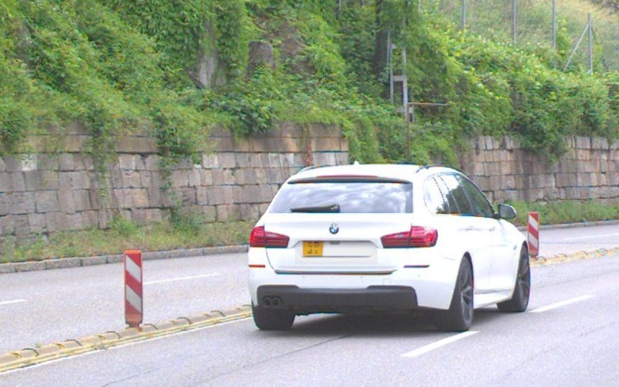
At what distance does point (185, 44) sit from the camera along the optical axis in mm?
44258

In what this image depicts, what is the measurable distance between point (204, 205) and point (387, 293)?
21.0m

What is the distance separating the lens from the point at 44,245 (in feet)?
120

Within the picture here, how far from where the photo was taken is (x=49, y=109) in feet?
123

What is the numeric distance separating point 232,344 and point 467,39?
112 ft

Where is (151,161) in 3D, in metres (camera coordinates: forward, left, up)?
(40.88, 2.45, 0.50)

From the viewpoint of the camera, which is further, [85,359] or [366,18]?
[366,18]

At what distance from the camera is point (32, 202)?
121ft

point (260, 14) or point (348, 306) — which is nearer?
point (348, 306)

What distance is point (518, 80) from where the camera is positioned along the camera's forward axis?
55526 mm

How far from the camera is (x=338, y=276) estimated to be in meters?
21.5

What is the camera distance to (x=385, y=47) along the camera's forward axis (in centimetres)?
5353

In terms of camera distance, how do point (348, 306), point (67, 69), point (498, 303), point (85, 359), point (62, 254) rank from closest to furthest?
point (85, 359), point (348, 306), point (498, 303), point (62, 254), point (67, 69)

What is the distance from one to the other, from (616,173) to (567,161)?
10.5ft

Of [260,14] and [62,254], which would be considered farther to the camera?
[260,14]

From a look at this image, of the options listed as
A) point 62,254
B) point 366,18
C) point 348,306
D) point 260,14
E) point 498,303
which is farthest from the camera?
point 366,18

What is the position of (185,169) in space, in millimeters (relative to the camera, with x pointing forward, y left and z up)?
(41928, 1960, 370)

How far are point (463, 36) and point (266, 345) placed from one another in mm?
34248

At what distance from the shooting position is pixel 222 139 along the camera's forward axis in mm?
42458

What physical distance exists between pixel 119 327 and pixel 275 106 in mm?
21726

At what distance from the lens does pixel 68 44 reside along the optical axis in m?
40.1

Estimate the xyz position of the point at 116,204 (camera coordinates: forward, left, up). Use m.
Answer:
(39.61, 2.88, -0.16)

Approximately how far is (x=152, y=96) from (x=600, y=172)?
19548 millimetres
